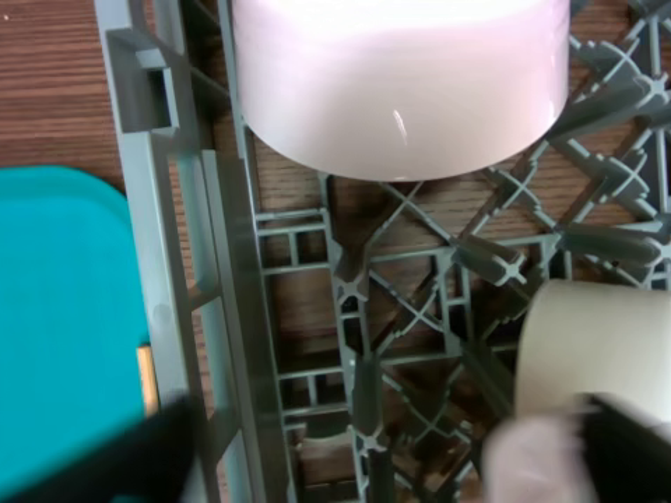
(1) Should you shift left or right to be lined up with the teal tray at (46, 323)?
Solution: Going by the photo, left.
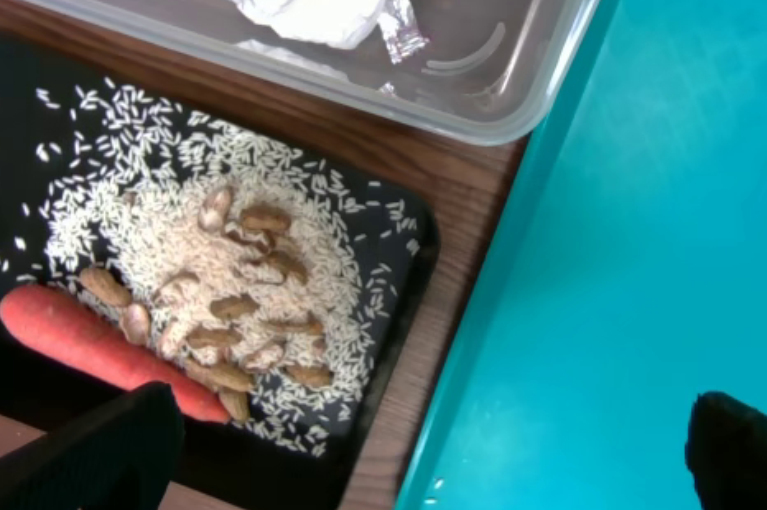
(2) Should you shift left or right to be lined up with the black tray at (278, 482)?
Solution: Going by the photo, left.
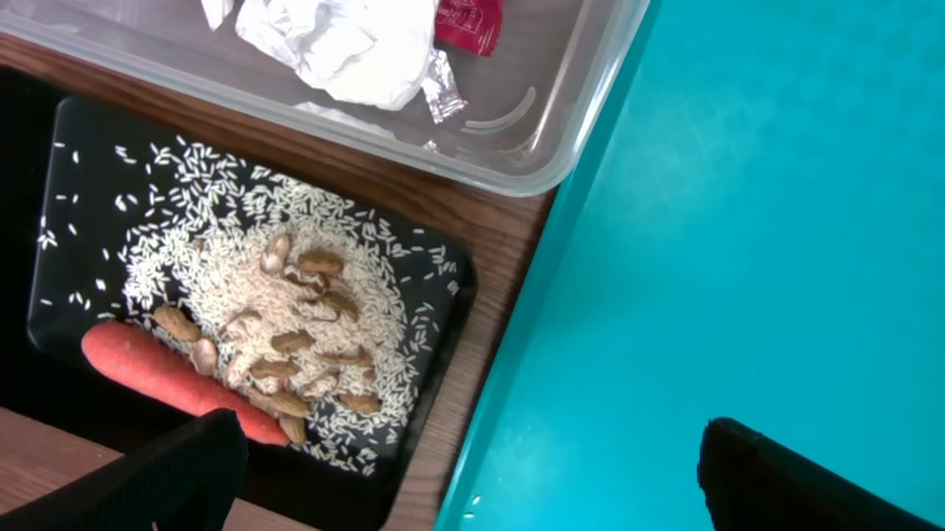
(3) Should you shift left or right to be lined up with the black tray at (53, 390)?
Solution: Going by the photo, left.
